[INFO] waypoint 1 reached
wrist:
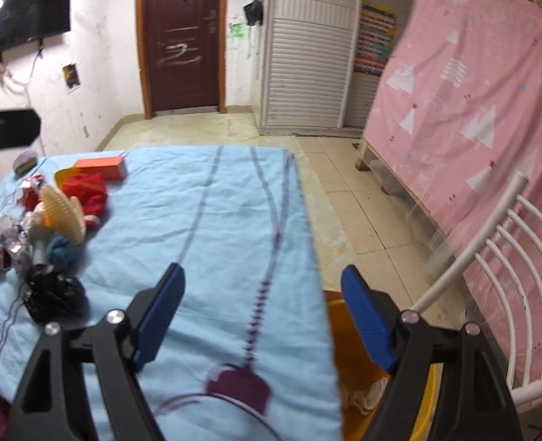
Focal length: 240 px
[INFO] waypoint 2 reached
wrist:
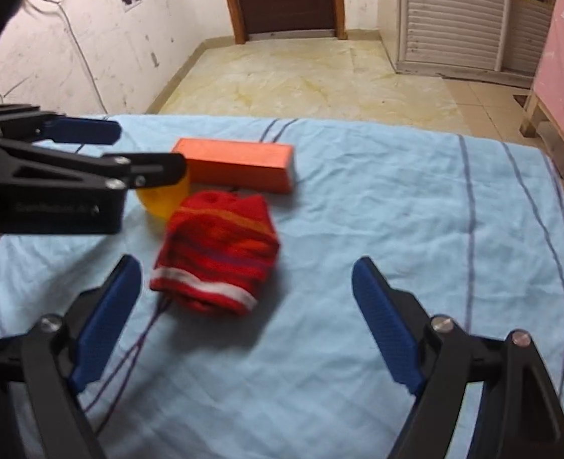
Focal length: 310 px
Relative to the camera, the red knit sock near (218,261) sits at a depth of 0.164 metres.
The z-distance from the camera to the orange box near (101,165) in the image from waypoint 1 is 0.262 metres.
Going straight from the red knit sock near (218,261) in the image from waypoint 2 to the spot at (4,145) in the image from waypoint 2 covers 0.121 metres.
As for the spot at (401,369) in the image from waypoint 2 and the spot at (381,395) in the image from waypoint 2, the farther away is the spot at (381,395) in the image from waypoint 2.
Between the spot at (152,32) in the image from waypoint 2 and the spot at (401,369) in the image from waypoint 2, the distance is 2.029 metres.
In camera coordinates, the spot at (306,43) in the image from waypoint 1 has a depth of 1.487 metres.
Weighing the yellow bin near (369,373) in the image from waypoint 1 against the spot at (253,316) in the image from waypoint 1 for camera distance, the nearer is the spot at (253,316) in the image from waypoint 1.
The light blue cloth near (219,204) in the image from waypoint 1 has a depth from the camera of 0.258 metres.
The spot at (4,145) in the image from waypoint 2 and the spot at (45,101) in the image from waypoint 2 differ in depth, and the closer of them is the spot at (4,145) in the image from waypoint 2.
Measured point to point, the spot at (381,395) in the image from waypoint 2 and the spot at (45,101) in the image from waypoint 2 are 1.315 metres apart.
